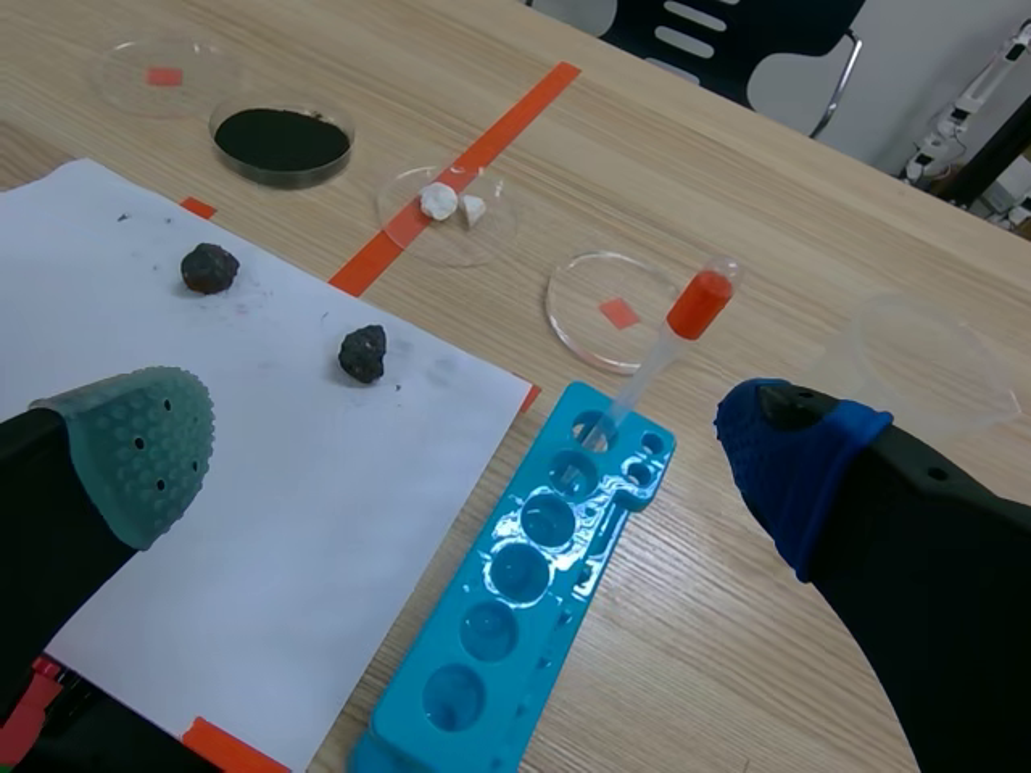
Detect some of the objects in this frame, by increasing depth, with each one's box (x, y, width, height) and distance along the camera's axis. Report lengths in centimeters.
plastic pipette: [582, 258, 161, 193]; 18.6 cm
blue test tube rack: [346, 382, 329, 391]; 23.1 cm
white paper sheet: [0, 161, 527, 609]; 29.8 cm
black rock: [338, 325, 49, 58]; 30.5 cm
black rock: [180, 243, 60, 52]; 31.8 cm
clear petri dish: [546, 251, 134, 123]; 37.9 cm
clear petri dish: [375, 164, 144, 103]; 38.2 cm
white chunk: [420, 182, 38, 39]; 38.4 cm
white chunk: [461, 195, 26, 35]; 38.8 cm
petri dish with black powder: [209, 92, 145, 96]; 39.6 cm
clear plastic cup: [801, 295, 219, 149]; 41.5 cm
clear petri dish: [90, 35, 153, 83]; 41.5 cm

